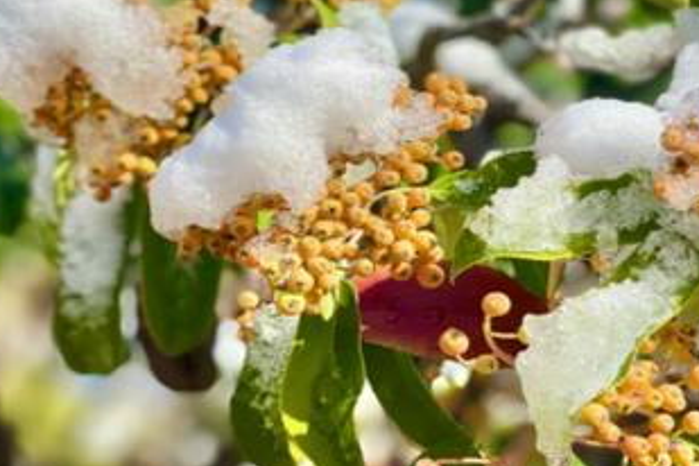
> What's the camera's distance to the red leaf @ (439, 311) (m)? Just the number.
0.647
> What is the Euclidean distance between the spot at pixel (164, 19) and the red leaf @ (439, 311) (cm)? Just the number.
11.0
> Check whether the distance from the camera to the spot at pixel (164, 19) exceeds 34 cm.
Yes
